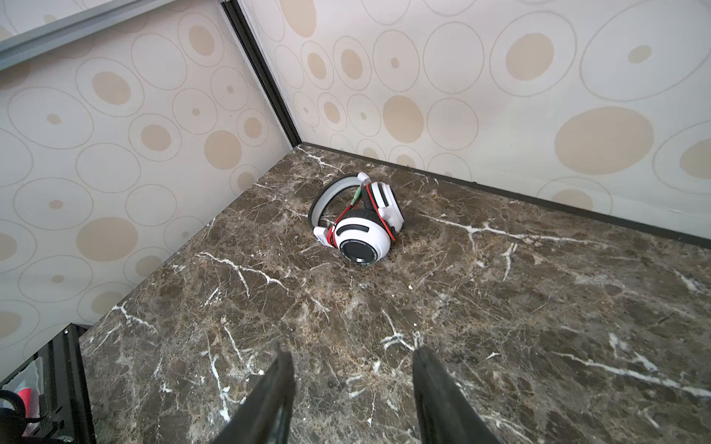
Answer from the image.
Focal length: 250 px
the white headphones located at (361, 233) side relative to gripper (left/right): right
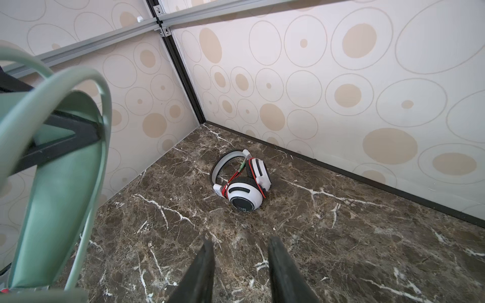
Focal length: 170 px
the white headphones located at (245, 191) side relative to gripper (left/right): right
